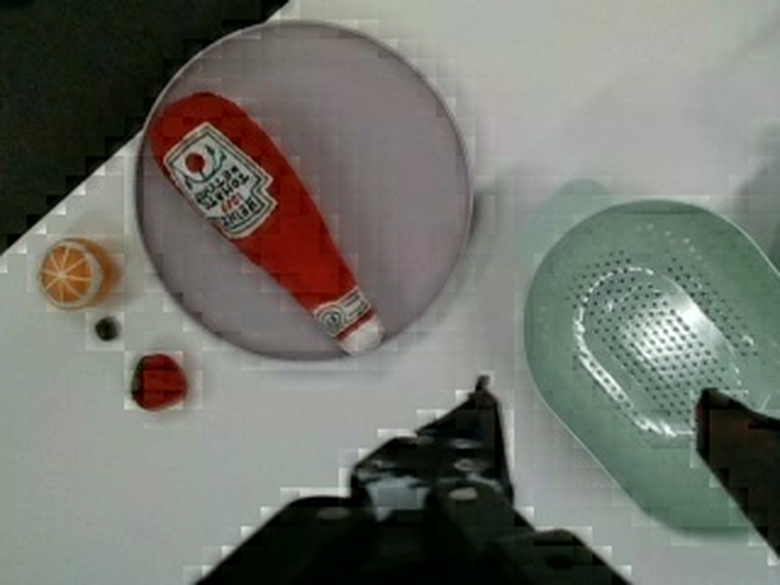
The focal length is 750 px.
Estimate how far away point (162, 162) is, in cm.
50.1
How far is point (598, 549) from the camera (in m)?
0.57
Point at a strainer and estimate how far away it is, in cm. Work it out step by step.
Position in the image: (686, 354)
Opposite edges: (585, 444), (776, 274)
Size in pixels = √((776 - 585)² + (444 - 274)²) = 256 px
Actual size ≈ 17.2 cm
Distance = focal length × actual size / size in pixels = 750 × 17.2 / 256 = 50.4 cm
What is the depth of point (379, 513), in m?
0.11
